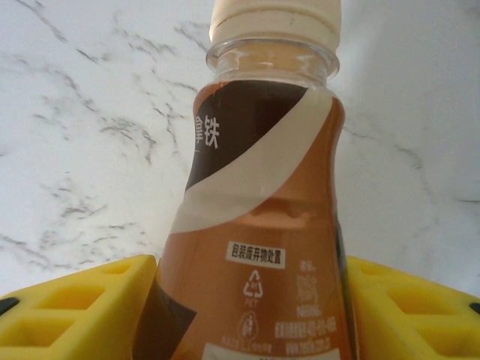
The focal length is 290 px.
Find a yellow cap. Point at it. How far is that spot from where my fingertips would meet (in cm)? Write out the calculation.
Where the fingertips would meet: pixel (241, 270), depth ≈ 9.5 cm
Yellow cap: pixel (312, 20), depth ≈ 8.1 cm
Ahead = object depth − fingertip depth = 8.1 − 9.5 = -1.4 cm
Right of the fingertips ≈ 2.0 cm
Down from the fingertips ≈ -7.4 cm
Straight-line distance = √(ahead² + right² + down²) = √((-1.4)² + 2.0² + (-7.4)²) = 7.8 cm
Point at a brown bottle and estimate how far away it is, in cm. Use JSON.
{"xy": [249, 286], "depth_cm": 6.3}
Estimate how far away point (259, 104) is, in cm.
7.4
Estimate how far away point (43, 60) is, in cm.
12.4
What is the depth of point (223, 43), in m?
0.085
